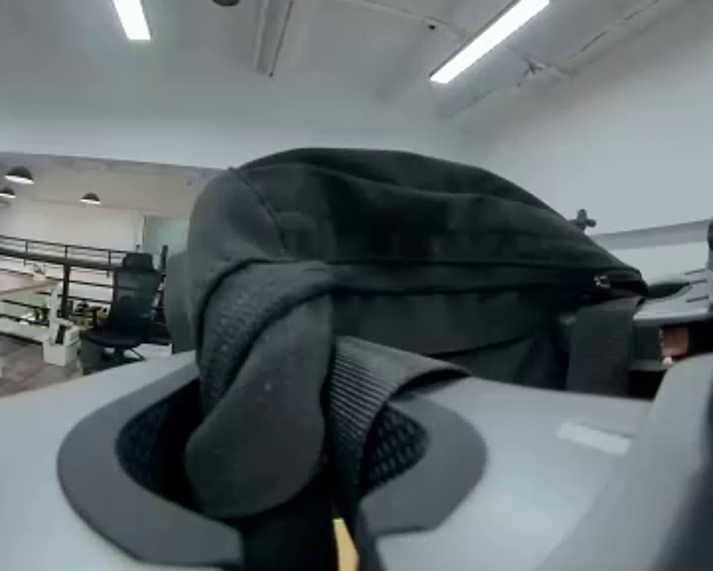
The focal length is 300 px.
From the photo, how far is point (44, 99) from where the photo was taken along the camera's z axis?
171.7 cm

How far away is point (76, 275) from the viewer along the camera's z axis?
259.4 centimetres

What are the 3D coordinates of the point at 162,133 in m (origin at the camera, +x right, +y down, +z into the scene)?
(-2.070, -1.611, 2.477)

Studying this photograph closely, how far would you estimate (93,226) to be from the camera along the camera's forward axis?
4.110 metres

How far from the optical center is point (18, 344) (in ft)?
6.363

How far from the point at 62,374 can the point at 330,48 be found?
438.6 cm

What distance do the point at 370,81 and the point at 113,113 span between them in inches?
130.18

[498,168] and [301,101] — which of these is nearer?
[301,101]

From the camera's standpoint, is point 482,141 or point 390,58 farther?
point 482,141

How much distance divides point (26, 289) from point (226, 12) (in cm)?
332.1

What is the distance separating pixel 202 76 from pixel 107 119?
1259mm

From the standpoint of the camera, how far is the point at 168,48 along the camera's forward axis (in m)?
2.296

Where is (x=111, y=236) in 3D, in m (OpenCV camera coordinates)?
(-4.495, -0.707, 4.293)

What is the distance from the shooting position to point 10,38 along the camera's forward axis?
3.761 ft

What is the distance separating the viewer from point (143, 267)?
2.443 metres

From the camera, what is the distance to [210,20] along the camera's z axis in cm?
201.4

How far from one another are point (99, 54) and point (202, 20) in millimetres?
1453

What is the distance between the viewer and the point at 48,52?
1551mm

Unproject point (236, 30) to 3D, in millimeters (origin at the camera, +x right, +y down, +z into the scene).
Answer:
(-1150, -2699, 2231)

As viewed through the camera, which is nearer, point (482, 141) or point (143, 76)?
point (143, 76)

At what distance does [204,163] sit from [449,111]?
343.6cm
